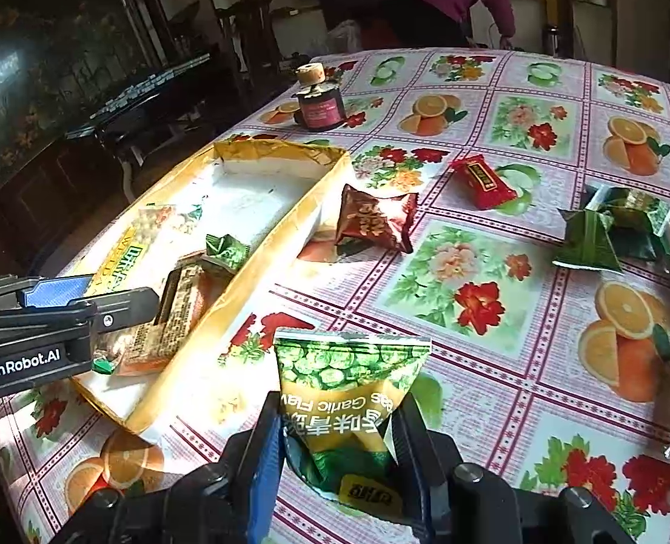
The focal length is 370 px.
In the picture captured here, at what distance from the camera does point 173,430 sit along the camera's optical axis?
0.664 ft

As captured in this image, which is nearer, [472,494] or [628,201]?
[472,494]

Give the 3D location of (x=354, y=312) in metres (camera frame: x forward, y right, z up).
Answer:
(0.239, 0.012, -0.026)

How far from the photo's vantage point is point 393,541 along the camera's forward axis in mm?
135

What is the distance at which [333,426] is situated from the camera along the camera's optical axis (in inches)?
3.85

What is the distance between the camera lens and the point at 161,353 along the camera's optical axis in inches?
8.76

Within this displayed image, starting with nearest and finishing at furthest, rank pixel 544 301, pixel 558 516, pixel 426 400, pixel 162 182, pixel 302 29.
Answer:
pixel 558 516 < pixel 426 400 < pixel 544 301 < pixel 162 182 < pixel 302 29

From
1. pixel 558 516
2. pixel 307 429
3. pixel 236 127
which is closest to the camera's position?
pixel 558 516

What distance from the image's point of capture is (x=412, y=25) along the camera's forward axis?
1.482 m

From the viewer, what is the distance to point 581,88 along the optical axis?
1.123 ft

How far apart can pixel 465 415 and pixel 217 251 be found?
8.16 inches

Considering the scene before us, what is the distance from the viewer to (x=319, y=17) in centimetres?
227.5

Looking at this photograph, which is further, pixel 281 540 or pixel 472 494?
pixel 281 540

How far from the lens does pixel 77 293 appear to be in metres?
0.176

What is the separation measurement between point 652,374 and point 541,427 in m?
0.082

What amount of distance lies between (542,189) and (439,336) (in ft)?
0.581

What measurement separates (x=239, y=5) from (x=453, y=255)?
1661 mm

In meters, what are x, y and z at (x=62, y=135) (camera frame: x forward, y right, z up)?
(2.165, -2.077, 1.098)

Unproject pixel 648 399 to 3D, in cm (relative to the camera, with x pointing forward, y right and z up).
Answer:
(14.3, 17.4, -6.6)

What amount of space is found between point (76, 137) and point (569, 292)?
211.4 cm

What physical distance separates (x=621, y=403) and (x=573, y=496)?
0.136 m

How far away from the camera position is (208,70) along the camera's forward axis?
1663 mm

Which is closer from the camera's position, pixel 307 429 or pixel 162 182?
pixel 307 429
